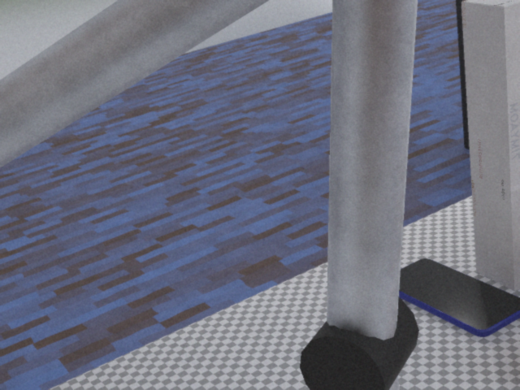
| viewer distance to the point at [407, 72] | 488 mm |
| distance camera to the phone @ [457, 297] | 822 mm |
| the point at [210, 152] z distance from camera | 3576 mm |
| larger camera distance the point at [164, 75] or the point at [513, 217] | the point at [164, 75] |
